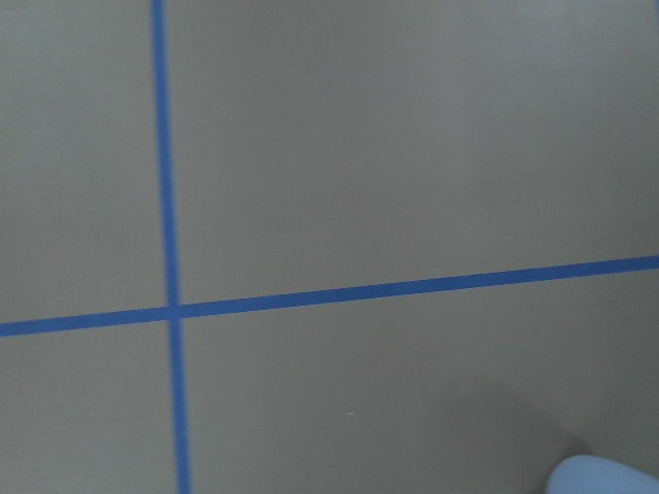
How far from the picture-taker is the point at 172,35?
367 mm

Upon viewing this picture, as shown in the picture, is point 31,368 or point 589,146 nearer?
point 31,368

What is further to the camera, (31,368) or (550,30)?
(550,30)

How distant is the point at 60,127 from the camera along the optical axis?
359 mm

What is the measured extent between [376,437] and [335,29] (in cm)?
31.3

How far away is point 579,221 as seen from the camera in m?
0.371

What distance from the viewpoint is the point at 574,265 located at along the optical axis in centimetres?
36.9

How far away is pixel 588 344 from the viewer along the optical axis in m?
0.366

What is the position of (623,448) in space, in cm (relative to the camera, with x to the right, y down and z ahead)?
(22.3, 15.1, 36.3)

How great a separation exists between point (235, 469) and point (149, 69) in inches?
12.09

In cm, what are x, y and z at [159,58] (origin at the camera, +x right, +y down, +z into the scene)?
(-13.0, -14.6, 36.5)

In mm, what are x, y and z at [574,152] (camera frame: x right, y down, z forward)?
(190, -76, 374)

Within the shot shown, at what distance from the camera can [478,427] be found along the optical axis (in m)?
0.360

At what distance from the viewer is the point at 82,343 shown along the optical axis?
0.352 metres

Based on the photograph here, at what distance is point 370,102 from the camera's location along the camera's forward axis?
0.370m

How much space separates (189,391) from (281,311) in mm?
89

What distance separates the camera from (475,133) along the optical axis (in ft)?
1.219

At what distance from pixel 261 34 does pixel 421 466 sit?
35.0 centimetres

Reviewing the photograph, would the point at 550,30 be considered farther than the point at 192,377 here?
Yes

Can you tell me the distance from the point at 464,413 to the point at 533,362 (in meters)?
0.065

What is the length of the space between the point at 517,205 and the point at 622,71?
0.456ft
